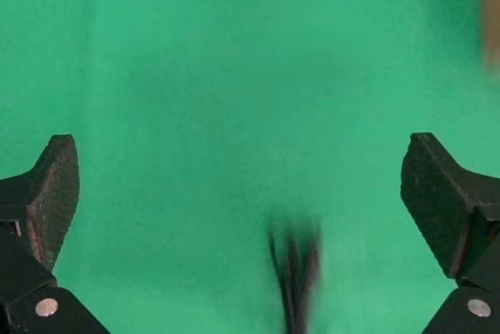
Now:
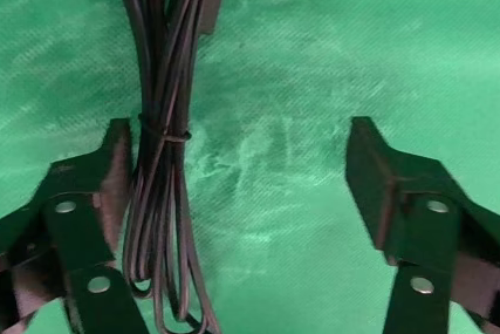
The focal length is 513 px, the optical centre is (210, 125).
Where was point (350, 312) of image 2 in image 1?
out of view
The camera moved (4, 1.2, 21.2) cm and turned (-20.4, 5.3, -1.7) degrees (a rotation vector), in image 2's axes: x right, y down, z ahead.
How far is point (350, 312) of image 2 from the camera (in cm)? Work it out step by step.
Same point in image 1: out of view, so can't triangulate
Depth ≈ 21.0 cm
